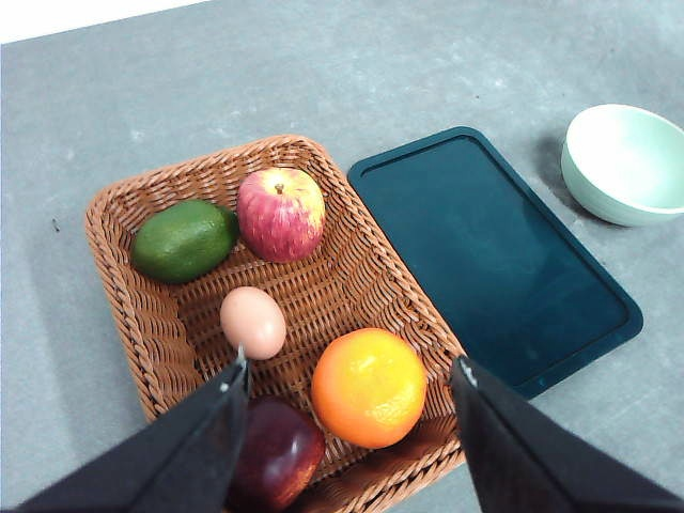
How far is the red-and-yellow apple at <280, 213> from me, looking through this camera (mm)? Roughly 363 millimeters.
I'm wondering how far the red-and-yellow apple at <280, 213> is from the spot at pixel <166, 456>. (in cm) Roughly 29.1 centimeters.
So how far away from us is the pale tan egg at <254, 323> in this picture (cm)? Roughly 34.5 centimeters.
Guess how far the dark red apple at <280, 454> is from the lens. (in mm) Roughly 281 millimeters.
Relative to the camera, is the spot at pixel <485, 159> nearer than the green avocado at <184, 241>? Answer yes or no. No.
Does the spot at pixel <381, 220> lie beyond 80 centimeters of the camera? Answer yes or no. No.
